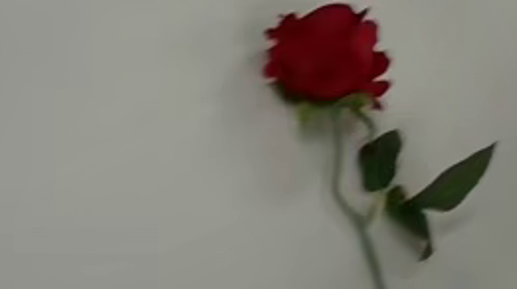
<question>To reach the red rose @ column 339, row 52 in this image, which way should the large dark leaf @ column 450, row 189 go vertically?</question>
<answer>up</answer>
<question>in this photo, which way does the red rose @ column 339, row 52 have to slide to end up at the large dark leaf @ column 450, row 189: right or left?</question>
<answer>right</answer>
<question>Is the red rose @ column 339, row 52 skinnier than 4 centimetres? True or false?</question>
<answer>false</answer>
